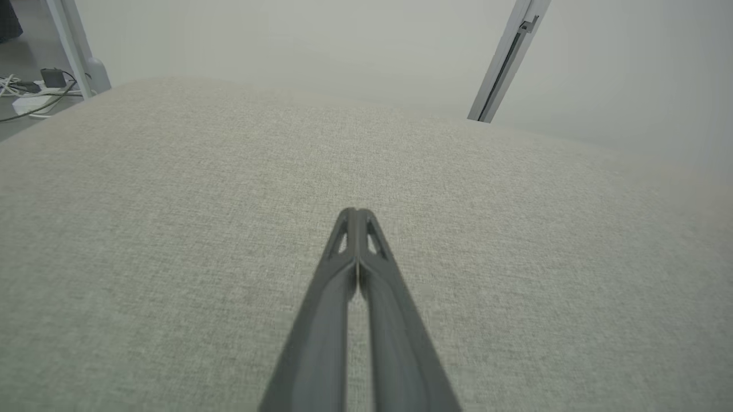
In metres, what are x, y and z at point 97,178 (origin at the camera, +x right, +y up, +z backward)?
(-0.195, 0.015, -0.196)

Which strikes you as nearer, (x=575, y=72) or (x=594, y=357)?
(x=594, y=357)

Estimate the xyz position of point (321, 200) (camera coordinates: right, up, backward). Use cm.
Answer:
(-3.3, -0.1, -21.0)

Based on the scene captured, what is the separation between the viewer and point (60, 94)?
0.914 m

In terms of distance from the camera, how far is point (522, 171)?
0.290 metres

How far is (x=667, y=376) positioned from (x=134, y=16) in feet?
3.280

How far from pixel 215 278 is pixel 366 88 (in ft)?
2.052

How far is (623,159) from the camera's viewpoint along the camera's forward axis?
1.211 ft

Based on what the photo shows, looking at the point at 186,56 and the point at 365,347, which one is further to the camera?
the point at 186,56

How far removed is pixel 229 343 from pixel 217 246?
5.9 centimetres

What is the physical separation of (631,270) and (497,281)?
0.400 feet

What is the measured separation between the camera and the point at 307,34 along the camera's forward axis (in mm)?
615

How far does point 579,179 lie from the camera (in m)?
0.298

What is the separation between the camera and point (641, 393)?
0.141 m

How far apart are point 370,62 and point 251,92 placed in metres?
0.375

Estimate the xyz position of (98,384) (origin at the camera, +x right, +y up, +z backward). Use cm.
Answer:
(-11.4, -7.9, -11.2)

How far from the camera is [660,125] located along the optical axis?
668 millimetres

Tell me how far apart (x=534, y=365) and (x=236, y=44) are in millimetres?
772

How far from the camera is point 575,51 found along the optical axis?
0.603 meters

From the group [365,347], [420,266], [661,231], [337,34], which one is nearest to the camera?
[365,347]

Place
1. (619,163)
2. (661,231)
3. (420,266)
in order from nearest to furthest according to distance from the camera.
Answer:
(420,266), (661,231), (619,163)

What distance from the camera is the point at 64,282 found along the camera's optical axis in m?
0.138

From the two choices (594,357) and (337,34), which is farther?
(337,34)
